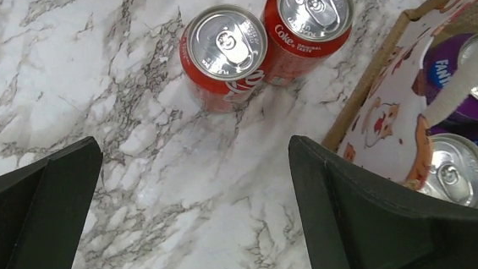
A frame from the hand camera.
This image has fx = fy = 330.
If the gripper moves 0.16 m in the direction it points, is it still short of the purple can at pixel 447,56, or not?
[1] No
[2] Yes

1

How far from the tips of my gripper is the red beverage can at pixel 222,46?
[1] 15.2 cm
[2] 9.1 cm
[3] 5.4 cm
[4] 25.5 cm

2

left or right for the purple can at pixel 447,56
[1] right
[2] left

1

